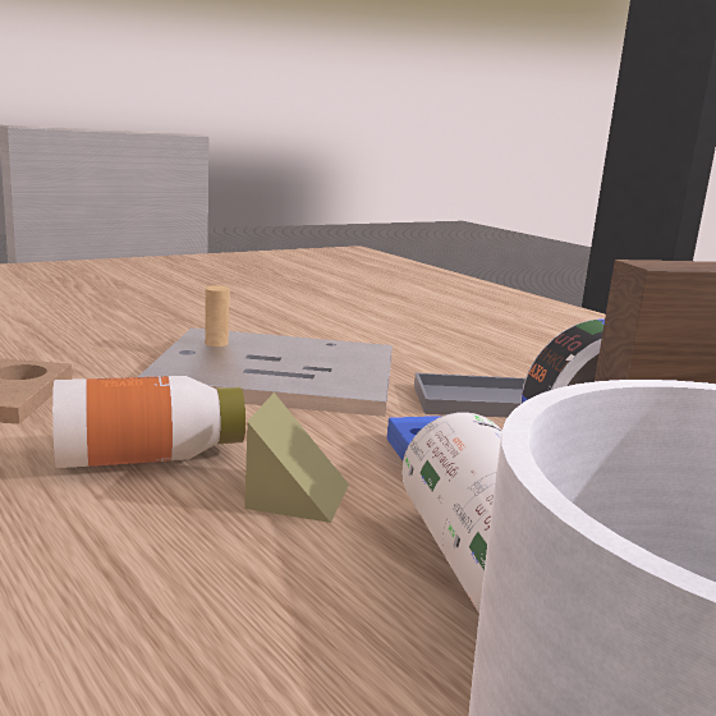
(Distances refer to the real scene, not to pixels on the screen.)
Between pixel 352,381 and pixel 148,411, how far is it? 0.168m
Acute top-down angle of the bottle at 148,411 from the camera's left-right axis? 18°
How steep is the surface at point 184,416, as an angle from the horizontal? 66°
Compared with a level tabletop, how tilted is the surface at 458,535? 76°
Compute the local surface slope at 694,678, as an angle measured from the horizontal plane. 90°
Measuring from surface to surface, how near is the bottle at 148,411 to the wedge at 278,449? 0.017m
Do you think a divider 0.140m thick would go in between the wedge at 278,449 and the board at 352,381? no
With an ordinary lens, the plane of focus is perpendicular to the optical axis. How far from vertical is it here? 17°
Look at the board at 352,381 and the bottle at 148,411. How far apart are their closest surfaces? 0.060m
